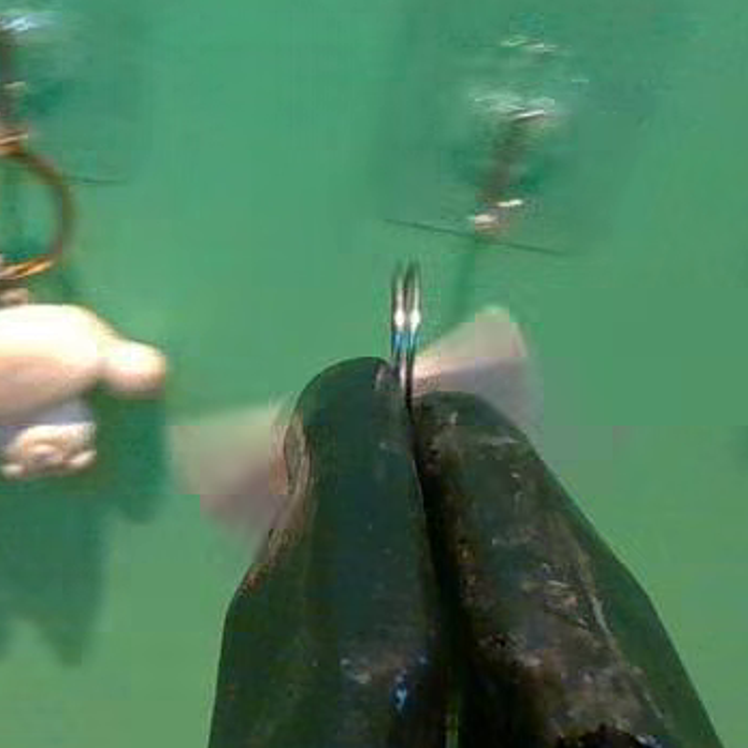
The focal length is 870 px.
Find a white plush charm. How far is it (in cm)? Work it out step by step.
Location: (16, 375)
Edge pixels: (28, 477), (43, 303)
Span in pixels = √((43 - 28)² + (477 - 303)²) = 175 px
Actual span ≈ 3.7 cm
Distance from the camera = focal length × actual span / span in pixels = 870 × 3.7 / 175 = 18.4 cm
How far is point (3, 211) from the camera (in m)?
0.171
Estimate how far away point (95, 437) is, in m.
0.201
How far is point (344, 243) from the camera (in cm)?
18.0
